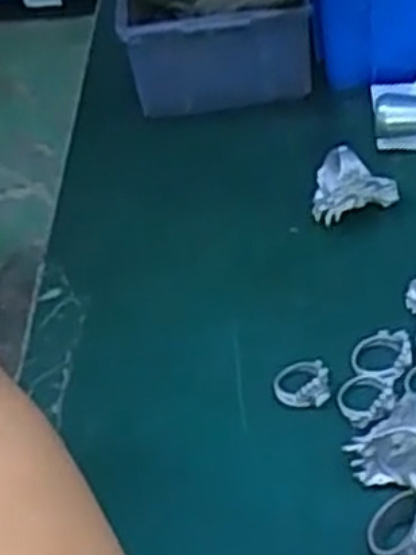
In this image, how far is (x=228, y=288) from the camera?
0.417 metres

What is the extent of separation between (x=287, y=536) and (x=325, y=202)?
6.51 inches

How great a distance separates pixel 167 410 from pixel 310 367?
0.058 meters

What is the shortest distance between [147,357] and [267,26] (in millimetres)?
183

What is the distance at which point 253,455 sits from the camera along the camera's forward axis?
0.348m

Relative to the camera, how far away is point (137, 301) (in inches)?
16.56

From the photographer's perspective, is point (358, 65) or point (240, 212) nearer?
point (240, 212)

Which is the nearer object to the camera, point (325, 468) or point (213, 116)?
point (325, 468)

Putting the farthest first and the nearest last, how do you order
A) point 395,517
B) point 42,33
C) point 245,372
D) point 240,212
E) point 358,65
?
point 42,33 → point 358,65 → point 240,212 → point 245,372 → point 395,517

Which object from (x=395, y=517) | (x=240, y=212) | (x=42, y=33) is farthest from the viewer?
(x=42, y=33)

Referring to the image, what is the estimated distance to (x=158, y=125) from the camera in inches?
20.94

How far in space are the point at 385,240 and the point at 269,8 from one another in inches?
5.08

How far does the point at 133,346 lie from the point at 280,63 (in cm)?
18.1

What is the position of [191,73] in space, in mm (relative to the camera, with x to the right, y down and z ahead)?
(-7, -102, 504)

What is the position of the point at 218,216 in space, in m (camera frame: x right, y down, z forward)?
(0.005, -0.028, 0.454)

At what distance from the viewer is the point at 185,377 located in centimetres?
38.1

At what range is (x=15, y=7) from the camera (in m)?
2.581

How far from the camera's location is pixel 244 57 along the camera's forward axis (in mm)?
497

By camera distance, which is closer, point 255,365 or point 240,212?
point 255,365

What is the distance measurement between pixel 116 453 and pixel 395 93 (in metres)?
0.223

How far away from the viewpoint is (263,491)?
1.095 ft

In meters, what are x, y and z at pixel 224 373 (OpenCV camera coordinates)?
(0.006, 0.038, 0.380)

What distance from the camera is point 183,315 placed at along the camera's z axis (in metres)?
0.408
